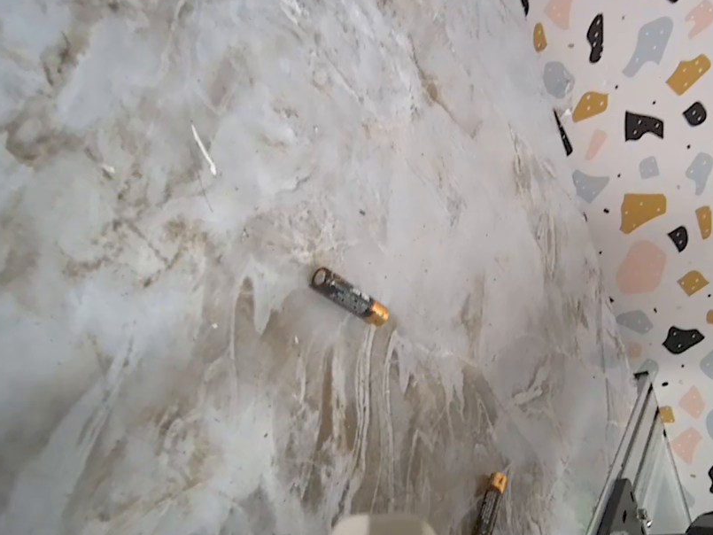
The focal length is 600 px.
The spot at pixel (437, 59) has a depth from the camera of 43.4 cm.
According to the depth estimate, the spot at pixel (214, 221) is 23.6 cm from the camera.
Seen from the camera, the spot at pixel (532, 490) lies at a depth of 37.7 cm.
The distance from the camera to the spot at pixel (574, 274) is 55.9 cm.
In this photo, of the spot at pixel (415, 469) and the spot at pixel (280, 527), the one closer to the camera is the spot at pixel (280, 527).
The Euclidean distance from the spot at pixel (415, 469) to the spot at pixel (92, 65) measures 20.6 cm.
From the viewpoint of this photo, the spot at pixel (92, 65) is 21.6 cm away.
